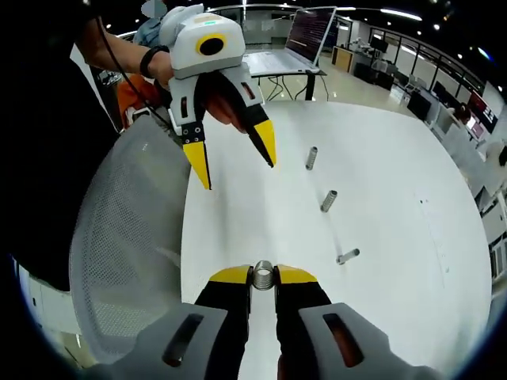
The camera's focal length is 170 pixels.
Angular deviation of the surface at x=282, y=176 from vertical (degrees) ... 90 degrees
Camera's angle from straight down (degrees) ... 35 degrees
